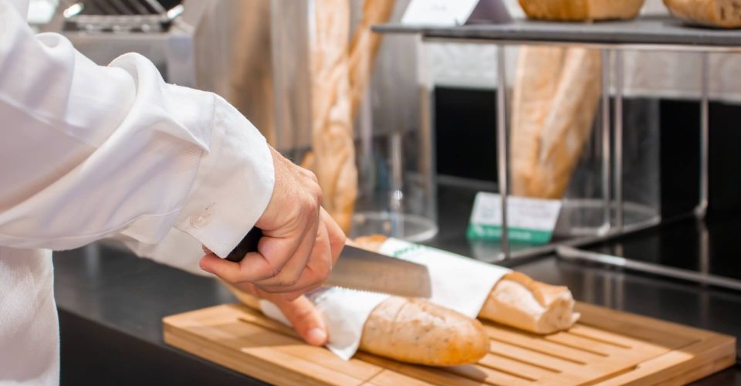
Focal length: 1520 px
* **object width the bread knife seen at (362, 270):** 0.04 metres.
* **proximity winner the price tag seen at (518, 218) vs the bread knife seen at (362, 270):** The bread knife.
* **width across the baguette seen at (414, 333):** 0.06 metres.
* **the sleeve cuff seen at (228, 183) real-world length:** 0.11 metres.
